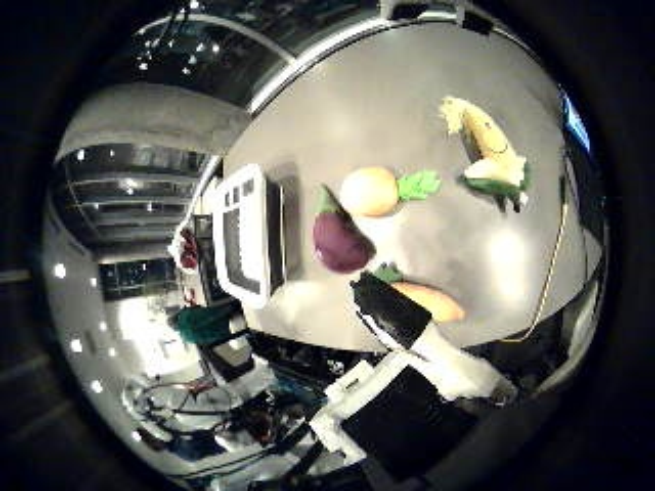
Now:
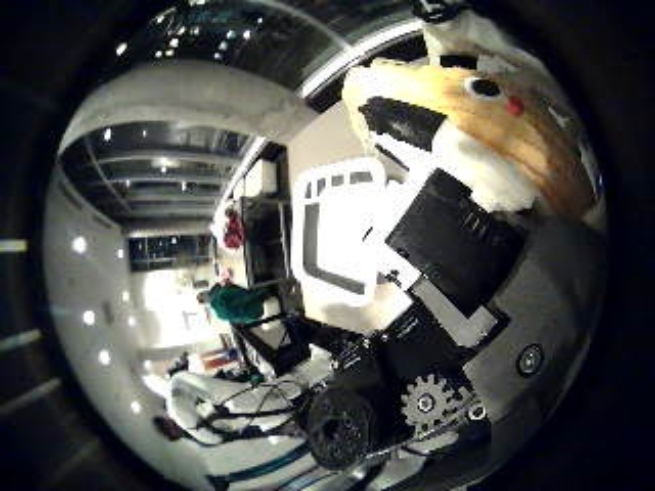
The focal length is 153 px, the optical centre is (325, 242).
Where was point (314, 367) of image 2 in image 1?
[255, 376]
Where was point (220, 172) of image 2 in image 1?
[182, 192]
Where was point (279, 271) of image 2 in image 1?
hidden
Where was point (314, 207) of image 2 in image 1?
[234, 217]
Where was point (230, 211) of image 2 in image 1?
[186, 230]
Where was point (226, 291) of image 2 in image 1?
[190, 312]
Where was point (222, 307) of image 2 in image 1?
[187, 329]
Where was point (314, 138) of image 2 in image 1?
[240, 152]
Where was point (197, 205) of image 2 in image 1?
[164, 227]
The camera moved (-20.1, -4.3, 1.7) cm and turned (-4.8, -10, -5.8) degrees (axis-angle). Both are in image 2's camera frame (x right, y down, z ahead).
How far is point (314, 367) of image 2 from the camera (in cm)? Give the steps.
Match in image 1: (255, 376)
Lens distortion: too large to triangulate
Estimated depth: about 51.7 cm
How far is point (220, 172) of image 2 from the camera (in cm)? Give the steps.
Match in image 1: (182, 192)
Lens distortion: too large to triangulate
Estimated depth: about 321.5 cm
